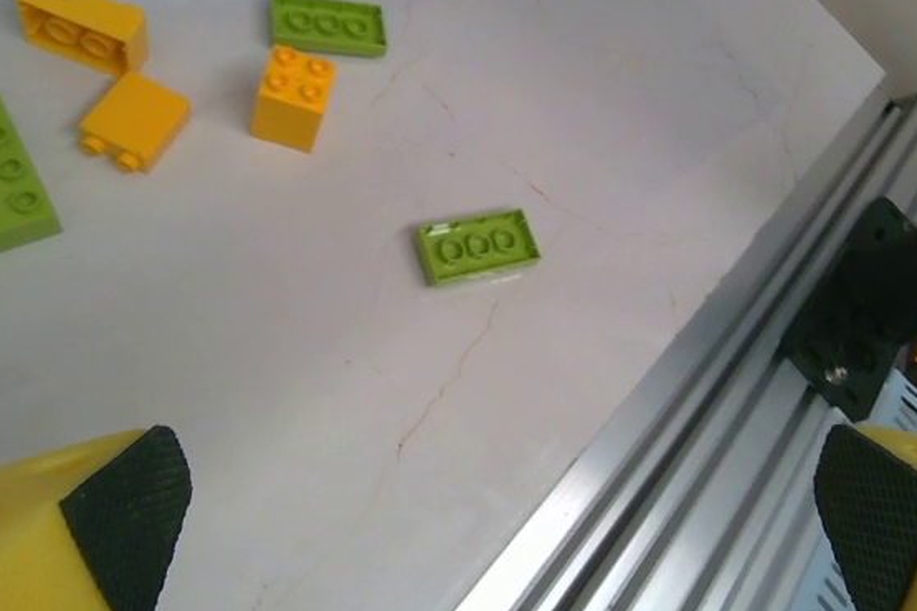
[INFO] left/right shift for the green lego near (4, 203) (millimeters; positive means right): -194
[INFO] the yellow brick near (70, 20) offset left or right of the gripper (millimeters; use signs: + is right): -190
[INFO] the green brick near (306, 22) alignment move from the tool axis (millimeters; positive means right and up): (-106, +14)
[INFO] forward gap from the jaw tips along the gripper's axis to the green lego near (4, 203) (millimeters): 160
[INFO] the yellow brick near (70, 20) vert. offset from the tool axis, wrist cam (millimeters; use signs: + is up): +27
[INFO] range to the green brick near (306, 22) (millimeters): 364
